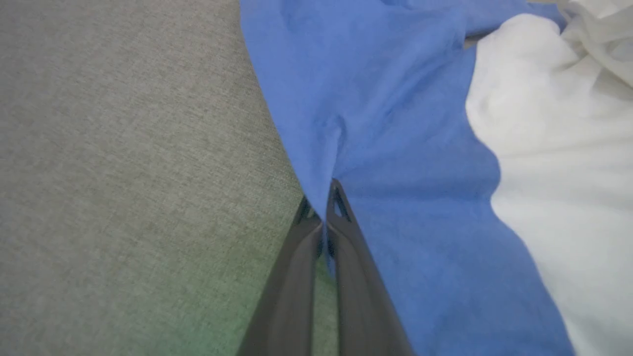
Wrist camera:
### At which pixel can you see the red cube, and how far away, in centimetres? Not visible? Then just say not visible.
not visible

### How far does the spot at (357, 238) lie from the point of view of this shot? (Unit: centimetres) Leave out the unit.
7.5

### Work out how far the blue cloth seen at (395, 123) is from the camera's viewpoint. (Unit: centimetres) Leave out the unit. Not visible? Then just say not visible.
11.4

